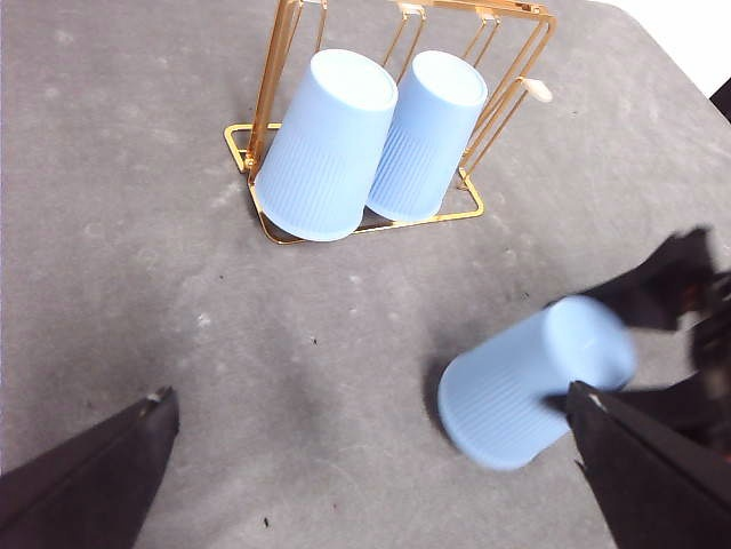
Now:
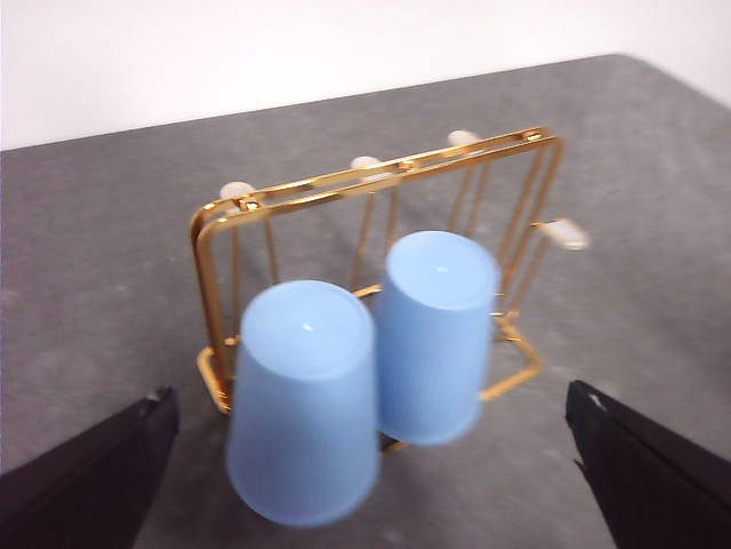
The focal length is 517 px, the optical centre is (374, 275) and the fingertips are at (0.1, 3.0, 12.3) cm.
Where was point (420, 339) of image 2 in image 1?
[422, 124]
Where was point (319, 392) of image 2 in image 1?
[355, 120]
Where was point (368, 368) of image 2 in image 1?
[386, 124]
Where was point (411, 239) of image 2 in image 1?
[431, 53]
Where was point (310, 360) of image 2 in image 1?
[354, 96]
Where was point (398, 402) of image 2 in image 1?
[387, 177]
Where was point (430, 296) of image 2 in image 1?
[438, 91]
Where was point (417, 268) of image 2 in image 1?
[432, 71]
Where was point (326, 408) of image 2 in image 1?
[354, 136]
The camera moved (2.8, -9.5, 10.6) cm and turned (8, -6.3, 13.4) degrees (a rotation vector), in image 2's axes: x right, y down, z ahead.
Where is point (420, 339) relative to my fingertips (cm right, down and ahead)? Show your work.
Match in image 1: (422, 124)
Lens distortion: small
With the camera's turn undone = (422, 124) rotated by (-8, 6.3, -13.4) degrees = (450, 184)
Shift in y = 184 − 339 = -155 px
Pixels from centre = 184 − 275 = -91 px
Depth = (focal length × move down − pixels from centre × move ahead) / shift = (517 × (-9.5) − (-91) × 10.6) / (-155) = (-4911.5 − (-964.6)) / (-155) = -3946.9 / (-155) = 25.5 cm
Right of the camera = (x − centre x) × depth / focal length = (420 − 374) × 25.5 / 517 = 2.3 cm
Down from the camera = (y − centre y) × depth / focal length = (339 − 275) × 25.5 / 517 = 3.2 cm
From the fingertips = (right, down, depth) − fingertips = (2.3, 3.2, 25.5) − (0.1, 3.0, 12.3) = (2.2, 0.2, 13.2) cm
Would closing now pinch that exact spot? no
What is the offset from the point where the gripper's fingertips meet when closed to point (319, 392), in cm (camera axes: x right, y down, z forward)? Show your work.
Match in image 1: (355, 120)
Lens distortion: small
With the camera's turn undone = (355, 120) rotated by (-8, 6.3, -13.4) degrees = (385, 197)
Shift in y = 197 − 392 = -195 px
Pixels from centre = 197 − 275 = -78 px
Depth = (focal length × move down − pixels from centre × move ahead) / shift = (517 × (-9.5) − (-78) × 10.6) / (-195) = (-4911.5 − (-826.8)) / (-195) = -4084.7 / (-195) = 20.9 cm
Right of the camera = (x − centre x) × depth / focal length = (319 − 374) × 20.9 / 517 = -2.2 cm
Down from the camera = (y − centre y) × depth / focal length = (392 − 275) × 20.9 / 517 = 4.7 cm
From the fingertips = (right, down, depth) − fingertips = (-2.2, 4.7, 20.9) − (0.1, 3.0, 12.3) = (-2.3, 1.7, 8.6) cm
Would closing now pinch that exact spot? no
